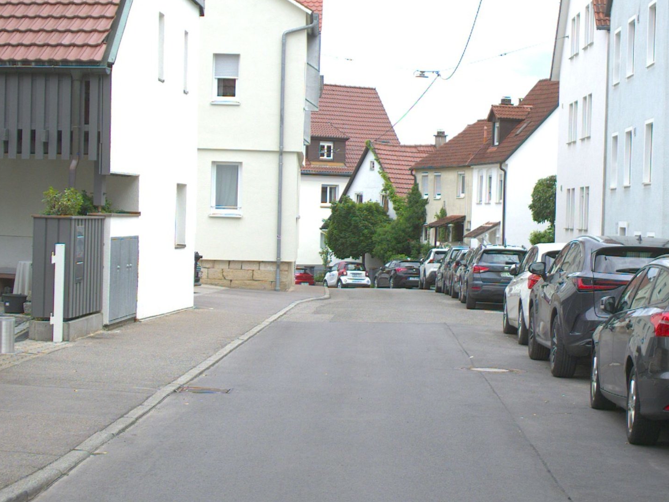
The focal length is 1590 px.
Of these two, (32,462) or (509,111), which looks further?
(509,111)

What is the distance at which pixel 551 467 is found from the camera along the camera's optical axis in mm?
10986

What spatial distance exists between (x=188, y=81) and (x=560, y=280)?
9.80 metres

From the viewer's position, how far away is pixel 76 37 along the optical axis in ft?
76.4

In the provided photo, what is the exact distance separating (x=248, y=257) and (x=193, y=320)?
55.6 ft

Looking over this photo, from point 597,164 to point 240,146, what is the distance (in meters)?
12.0

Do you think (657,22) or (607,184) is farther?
(607,184)

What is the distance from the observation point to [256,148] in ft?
142

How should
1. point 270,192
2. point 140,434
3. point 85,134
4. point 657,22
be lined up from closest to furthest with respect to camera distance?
point 140,434
point 85,134
point 657,22
point 270,192

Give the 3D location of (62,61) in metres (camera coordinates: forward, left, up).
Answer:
(22.89, 3.91, 2.72)

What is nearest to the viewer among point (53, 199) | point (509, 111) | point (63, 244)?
point (63, 244)

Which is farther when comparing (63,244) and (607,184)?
(607,184)

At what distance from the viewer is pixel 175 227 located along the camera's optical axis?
2678 centimetres

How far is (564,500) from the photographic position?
9.42m

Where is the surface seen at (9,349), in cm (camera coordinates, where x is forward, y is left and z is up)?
(1849, 379, -114)

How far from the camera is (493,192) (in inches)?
3059

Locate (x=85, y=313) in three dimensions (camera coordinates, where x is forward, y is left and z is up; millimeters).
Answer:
(20837, 3264, -811)

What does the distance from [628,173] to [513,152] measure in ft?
104

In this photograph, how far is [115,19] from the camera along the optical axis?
2337cm

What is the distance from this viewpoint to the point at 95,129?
22711 millimetres

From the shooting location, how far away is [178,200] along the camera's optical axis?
27.0 m

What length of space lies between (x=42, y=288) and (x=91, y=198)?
316 centimetres

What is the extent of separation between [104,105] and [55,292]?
3.23m
